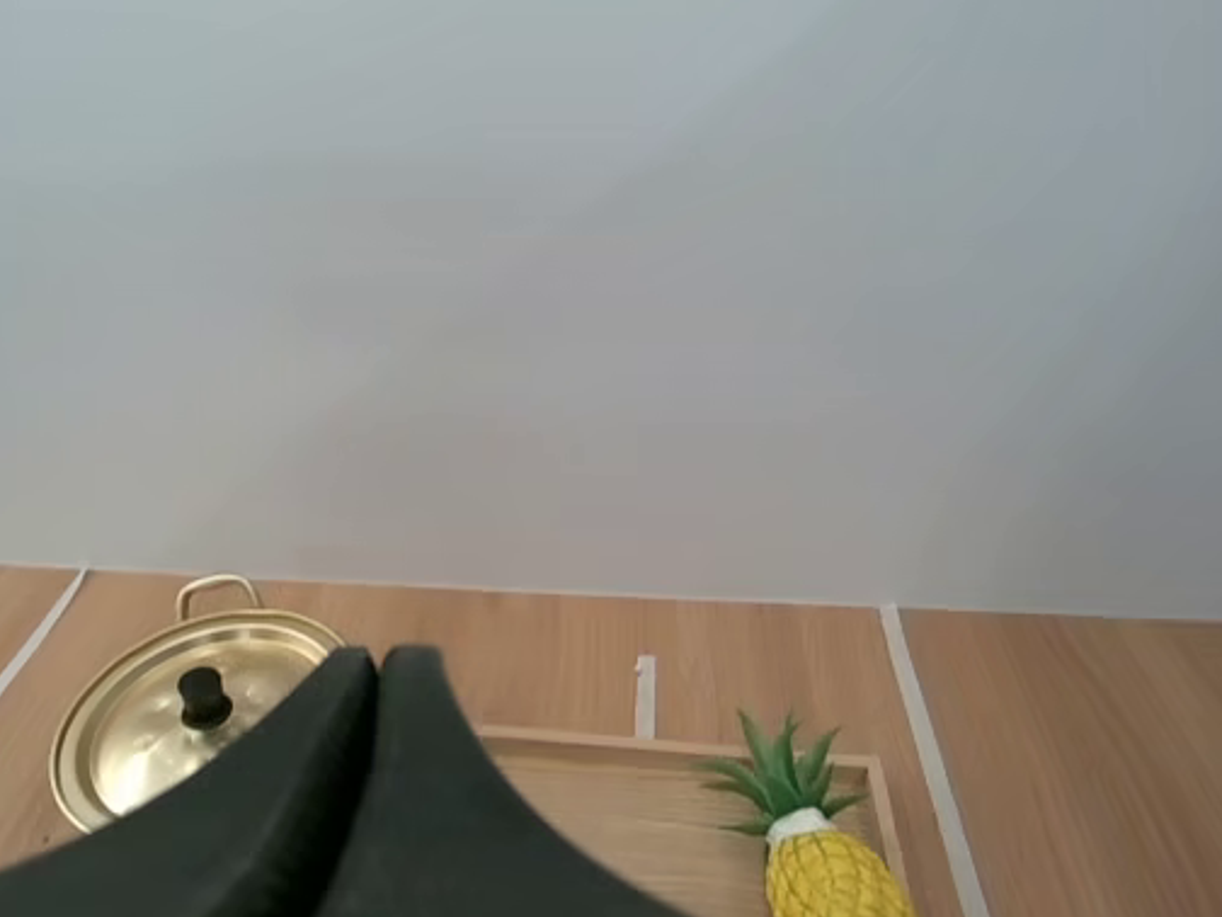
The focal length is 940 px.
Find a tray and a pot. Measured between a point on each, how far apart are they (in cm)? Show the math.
Tray: pixel (655, 804), depth ≈ 52.1 cm
Pot: pixel (195, 728), depth ≈ 50.3 cm
Offset across the image ≈ 25.5 cm
Depth offset = 52.1 - 50.3 = 1.8 cm
Distance = sqrt(offset across the image^2 + depth offset^2) = sqrt(25.5^2 + 1.8^2) = 25.6 cm
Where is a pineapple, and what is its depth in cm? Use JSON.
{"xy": [835, 898], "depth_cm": 40.8}
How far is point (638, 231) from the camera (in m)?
0.536
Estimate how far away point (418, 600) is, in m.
0.695
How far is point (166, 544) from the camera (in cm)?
73.9
